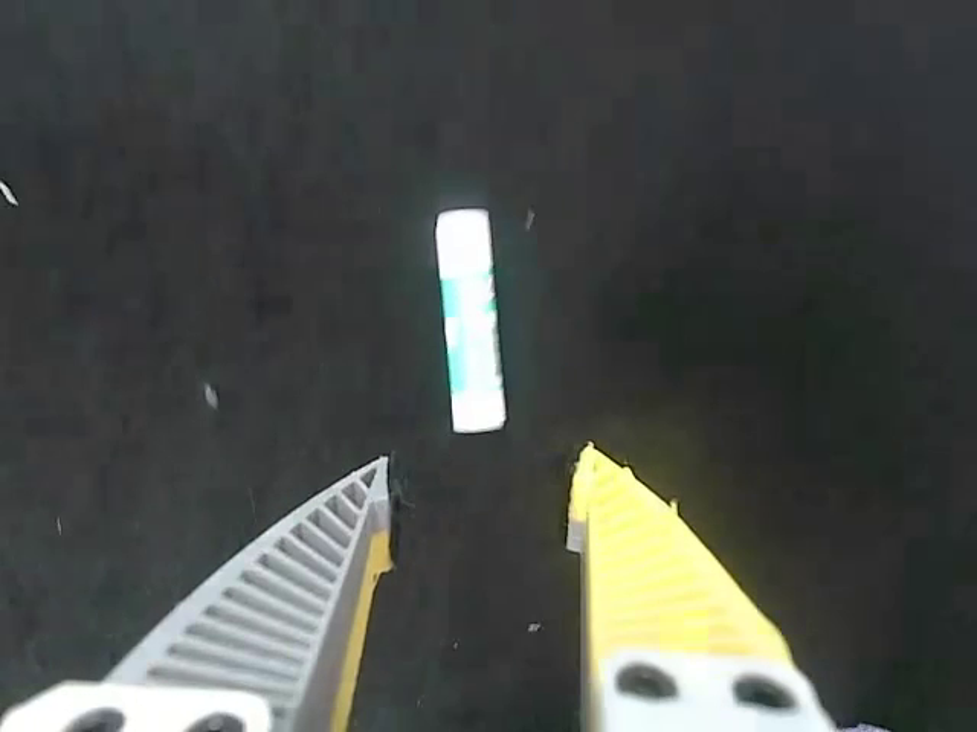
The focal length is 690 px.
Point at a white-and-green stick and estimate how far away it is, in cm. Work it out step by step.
Pixel: (469, 321)
Edge pixels: (461, 208), (479, 432)
Span in the image = sqrt((479 - 461)**2 + (432 - 208)**2) = 225 px
Physical span ~ 8.6 cm
Depth = focal length * physical span / span in the image = 690 * 8.6 / 225 = 26.4 cm
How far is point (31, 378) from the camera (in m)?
0.256
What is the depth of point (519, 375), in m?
0.268
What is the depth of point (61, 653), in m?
0.263
